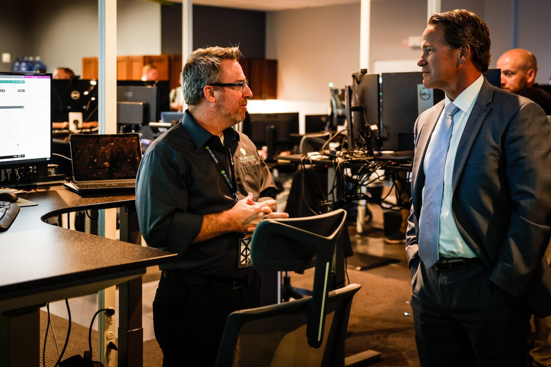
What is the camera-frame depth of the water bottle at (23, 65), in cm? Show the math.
Edge pixels: (24, 56), (24, 72)
Real span across the line of sight ~ 30.1 cm
Span in pixels = 72 - 56 = 16 px
Focal length ~ 550 px
Distance = focal length * real span / span in pixels = 550 * 30.1 / 16 = 1034.7 cm
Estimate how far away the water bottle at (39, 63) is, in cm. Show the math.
Edge pixels: (39, 56), (39, 72)
Real span across the line of sight ~ 32.0 cm
Span in pixels = 72 - 56 = 16 px
Distance = focal length * real span / span in pixels = 550 * 32.0 / 16 = 1100.0 cm
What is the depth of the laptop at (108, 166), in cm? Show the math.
Edge pixels: (70, 158), (141, 158)
Real span across the line of sight ~ 29.9 cm
Span in pixels = 141 - 70 = 71 px
Distance = focal length * real span / span in pixels = 550 * 29.9 / 71 = 231.6 cm
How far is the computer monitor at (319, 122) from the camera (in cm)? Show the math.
Edge pixels: (305, 121), (329, 121)
Real span across the line of sight ~ 30.4 cm
Span in pixels = 329 - 305 = 24 px
Distance = focal length * real span / span in pixels = 550 * 30.4 / 24 = 696.7 cm
